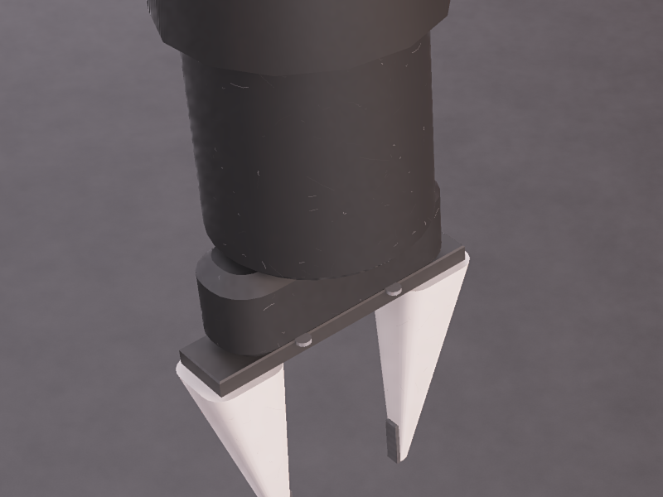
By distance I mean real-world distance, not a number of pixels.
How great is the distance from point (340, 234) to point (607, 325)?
84.0 cm

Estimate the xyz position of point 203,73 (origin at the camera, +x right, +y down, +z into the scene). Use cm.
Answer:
(-3.2, -4.4, 41.0)

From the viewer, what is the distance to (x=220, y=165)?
1.393 feet

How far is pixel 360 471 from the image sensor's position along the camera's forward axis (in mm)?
1089

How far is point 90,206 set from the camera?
139.6 centimetres

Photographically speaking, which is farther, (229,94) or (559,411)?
(559,411)

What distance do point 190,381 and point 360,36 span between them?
126 millimetres

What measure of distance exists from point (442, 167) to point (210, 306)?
1.02 m

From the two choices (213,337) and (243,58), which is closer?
(243,58)

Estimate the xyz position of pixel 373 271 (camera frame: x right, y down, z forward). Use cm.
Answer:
(1.2, 0.7, 46.7)

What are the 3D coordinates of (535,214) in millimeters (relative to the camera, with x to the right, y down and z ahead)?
(174, -29, 1384)

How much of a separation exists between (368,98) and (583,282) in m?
0.91

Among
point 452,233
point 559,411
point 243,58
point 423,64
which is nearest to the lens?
point 243,58

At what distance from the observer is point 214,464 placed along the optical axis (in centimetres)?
109.6

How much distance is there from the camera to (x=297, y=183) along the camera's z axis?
0.42 metres

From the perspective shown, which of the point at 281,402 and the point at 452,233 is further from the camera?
the point at 452,233

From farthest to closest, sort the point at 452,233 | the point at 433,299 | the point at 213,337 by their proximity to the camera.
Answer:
the point at 452,233
the point at 433,299
the point at 213,337

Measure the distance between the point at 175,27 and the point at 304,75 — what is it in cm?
3.4

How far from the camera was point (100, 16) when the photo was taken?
1.75 meters

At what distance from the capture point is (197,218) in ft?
4.52

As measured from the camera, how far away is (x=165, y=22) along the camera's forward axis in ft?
1.31

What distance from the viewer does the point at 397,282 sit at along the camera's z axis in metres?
0.48
